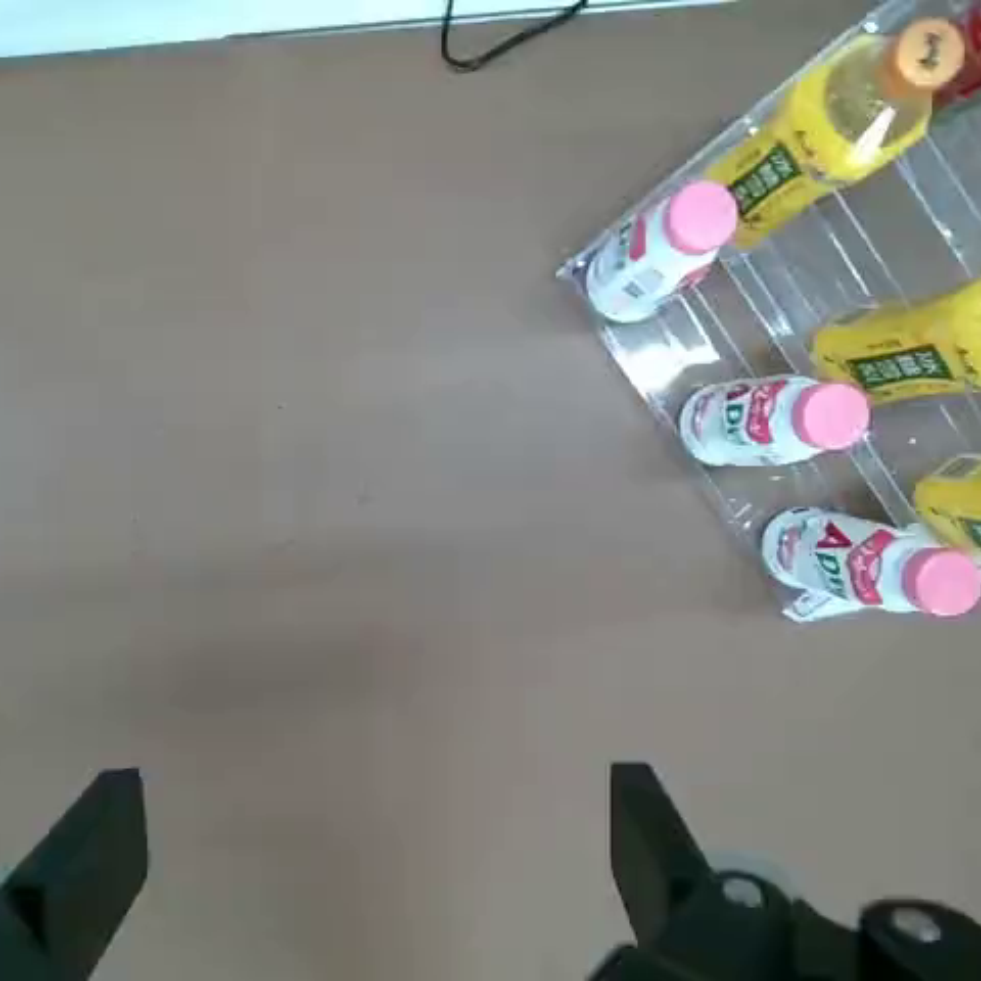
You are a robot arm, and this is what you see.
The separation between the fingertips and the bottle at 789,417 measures 406 mm.
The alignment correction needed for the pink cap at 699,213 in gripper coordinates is 163 mm right and 180 mm up.
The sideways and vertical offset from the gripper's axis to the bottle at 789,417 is 226 mm right and 63 mm up.
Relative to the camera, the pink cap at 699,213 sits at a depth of 451 mm.
